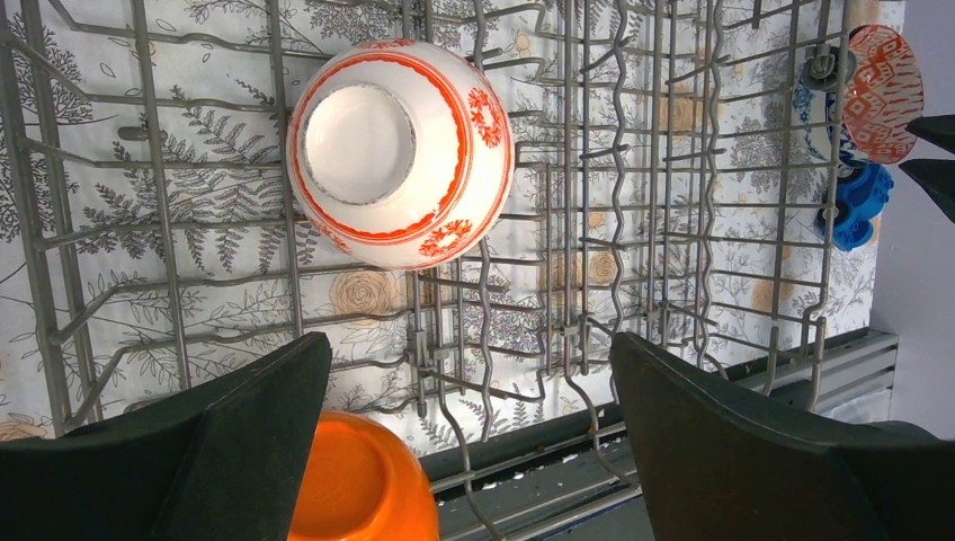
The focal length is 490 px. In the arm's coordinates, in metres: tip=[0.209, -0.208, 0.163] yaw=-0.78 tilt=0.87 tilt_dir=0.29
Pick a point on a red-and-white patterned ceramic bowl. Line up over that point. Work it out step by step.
Red-and-white patterned ceramic bowl: at (399, 129)
Going straight down, the gripper lands at: (345, 277)
Error right in the image ≈ -0.002 m
Error up in the image ≈ 0.070 m
Image right, in the arm's axes = (cos(yaw), sin(yaw)) = (cos(-0.78), sin(-0.78)) = (0.711, -0.703)
Image up, in the arm's axes = (-sin(yaw), cos(yaw)) = (0.703, 0.711)
Move = error right × image right + error up × image up = -0.002 × (0.711, -0.703) + 0.070 × (0.703, 0.711) = (0.048, 0.051) m
New position = tip + move = (0.209, -0.208) + (0.048, 0.051) = (0.257, -0.157) m
Distance to move = √(0.048² + 0.051²) = 0.070 m
Already lined up (within 0.02 m)? 0.070 ≥ 0.02, so no
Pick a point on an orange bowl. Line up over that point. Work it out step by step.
Orange bowl: at (366, 500)
Going straight down, the gripper lands at: (345, 277)
Error right in the image ≈ -0.020 m (measured in the arm's xy plane; from this camera angle, the point appears right of the landing spot)
Error up in the image ≈ -0.080 m
Image right, in the arm's axes = (cos(yaw), sin(yaw)) = (cos(-0.78), sin(-0.78)) = (0.711, -0.703)
Image up, in the arm's axes = (-sin(yaw), cos(yaw)) = (0.703, 0.711)
Move = error right × image right + error up × image up = -0.020 × (0.711, -0.703) + (-0.080) × (0.703, 0.711) = (-0.070, -0.043) m
New position = tip + move = (0.209, -0.208) + (-0.070, -0.043) = (0.139, -0.251) m
Distance to move = √((-0.070)² + (-0.043)²) = 0.082 m
Already lined up (within 0.02 m)? 0.082 ≥ 0.02, so no
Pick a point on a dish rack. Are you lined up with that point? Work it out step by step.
Dish rack: at (671, 163)
Going straight down, the gripper lands at: (345, 277)
Error right in the image ≈ 0.268 m
Error up in the image ≈ 0.078 m
Image right, in the arm's axes = (cos(yaw), sin(yaw)) = (cos(-0.78), sin(-0.78)) = (0.711, -0.703)
Image up, in the arm's axes = (-sin(yaw), cos(yaw)) = (0.703, 0.711)
Move = error right × image right + error up × image up = 0.268 × (0.711, -0.703) + 0.078 × (0.703, 0.711) = (0.245, -0.133) m
New position = tip + move = (0.209, -0.208) + (0.245, -0.133) = (0.454, -0.341) m
Distance to move = √(0.245² + (-0.133)²) = 0.279 m
Lined up (within 0.02 m)? 0.279 ≥ 0.02, so no
